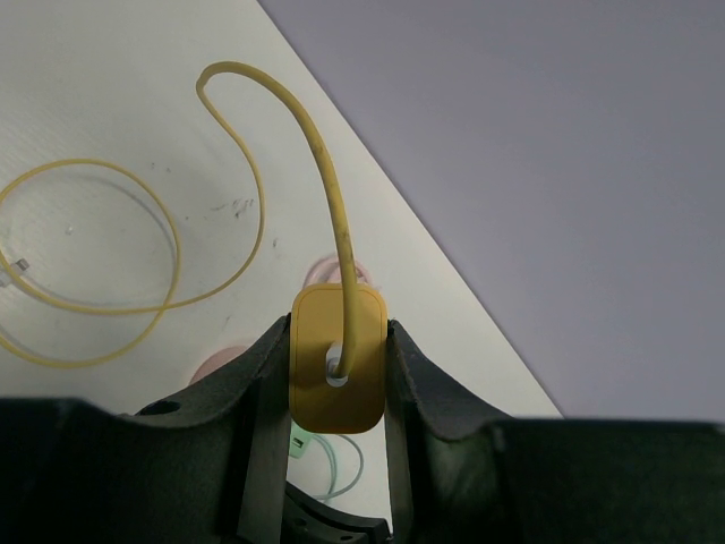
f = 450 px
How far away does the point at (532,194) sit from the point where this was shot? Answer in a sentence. Looking through the camera, the point at (532,194) is about 18.7 inches away.
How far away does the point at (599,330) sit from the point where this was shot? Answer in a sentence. Looking through the camera, the point at (599,330) is about 24.6 inches away.
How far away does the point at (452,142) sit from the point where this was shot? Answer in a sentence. Looking through the camera, the point at (452,142) is about 18.3 inches away.
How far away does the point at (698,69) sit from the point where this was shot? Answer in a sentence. Looking through the camera, the point at (698,69) is about 12.2 inches away.
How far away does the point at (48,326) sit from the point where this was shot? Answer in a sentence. Looking through the camera, the point at (48,326) is about 12.1 inches away.
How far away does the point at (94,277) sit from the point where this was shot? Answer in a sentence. Looking through the camera, the point at (94,277) is about 12.9 inches away.
